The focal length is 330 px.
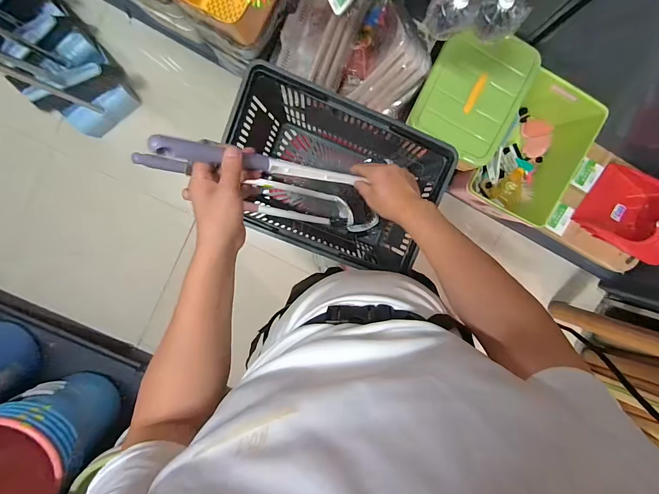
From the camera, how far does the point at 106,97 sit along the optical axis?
1.297 metres

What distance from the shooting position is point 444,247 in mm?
431

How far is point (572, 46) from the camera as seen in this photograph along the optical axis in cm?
128.7

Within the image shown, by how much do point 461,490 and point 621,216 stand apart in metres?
1.550

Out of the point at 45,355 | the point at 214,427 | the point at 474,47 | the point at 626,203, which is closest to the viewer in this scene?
the point at 214,427

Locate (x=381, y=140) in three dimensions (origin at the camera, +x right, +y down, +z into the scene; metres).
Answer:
(0.132, -0.267, 0.833)

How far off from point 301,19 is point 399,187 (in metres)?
0.868

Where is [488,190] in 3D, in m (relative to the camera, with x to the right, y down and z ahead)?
(0.581, -0.206, 1.174)

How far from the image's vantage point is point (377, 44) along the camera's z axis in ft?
3.437

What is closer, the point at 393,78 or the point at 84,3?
the point at 393,78

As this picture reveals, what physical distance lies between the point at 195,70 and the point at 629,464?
5.886ft

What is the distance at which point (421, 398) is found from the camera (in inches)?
9.51

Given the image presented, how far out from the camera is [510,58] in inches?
36.29

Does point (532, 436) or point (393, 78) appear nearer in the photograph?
point (532, 436)

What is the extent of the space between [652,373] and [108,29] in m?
2.497

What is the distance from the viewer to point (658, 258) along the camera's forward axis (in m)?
1.197

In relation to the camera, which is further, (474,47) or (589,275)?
(589,275)

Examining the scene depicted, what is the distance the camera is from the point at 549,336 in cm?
33.2

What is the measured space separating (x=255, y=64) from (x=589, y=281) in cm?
169.0

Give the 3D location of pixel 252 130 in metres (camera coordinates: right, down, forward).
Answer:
(-0.172, -0.263, 0.773)

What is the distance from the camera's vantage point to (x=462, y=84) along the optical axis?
95.1 centimetres

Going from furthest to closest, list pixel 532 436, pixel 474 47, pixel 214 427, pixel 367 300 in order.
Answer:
pixel 474 47 > pixel 367 300 > pixel 214 427 > pixel 532 436

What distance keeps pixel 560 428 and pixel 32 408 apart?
1.447 metres
